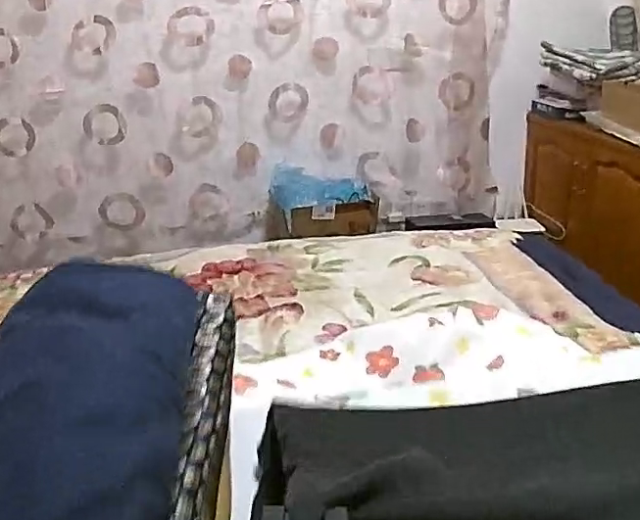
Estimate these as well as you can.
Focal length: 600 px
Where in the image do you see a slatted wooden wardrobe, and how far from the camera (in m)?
This image doesn't seem to have a slatted wooden wardrobe in it.
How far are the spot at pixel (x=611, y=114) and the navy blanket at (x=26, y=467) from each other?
Roughly 2.03 metres in a straight line.
